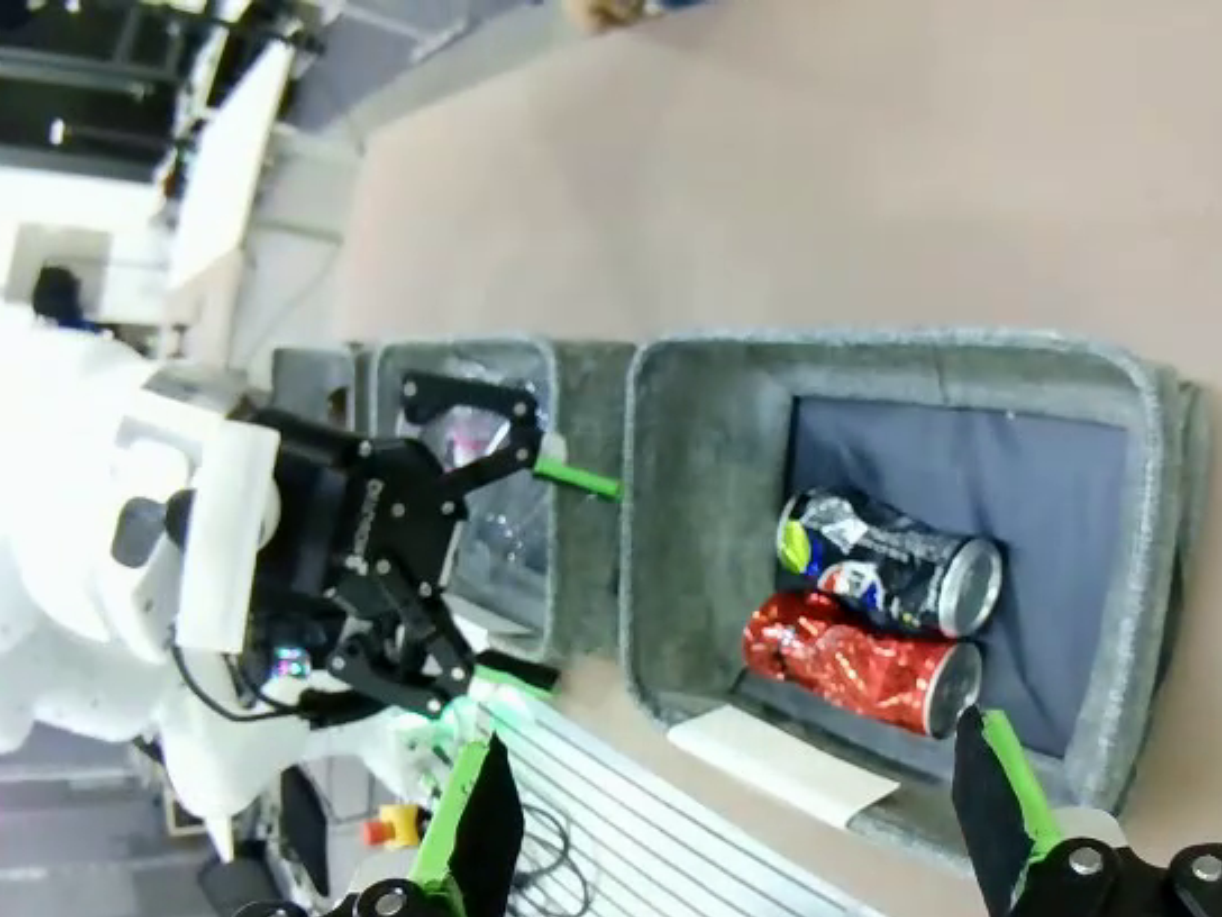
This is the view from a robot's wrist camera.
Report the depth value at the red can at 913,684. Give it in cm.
About 38.9 cm.
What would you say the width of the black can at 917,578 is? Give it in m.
Close to 0.058 m.
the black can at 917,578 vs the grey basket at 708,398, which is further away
The grey basket, by depth.
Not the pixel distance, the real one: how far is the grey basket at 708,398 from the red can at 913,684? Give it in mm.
208 mm
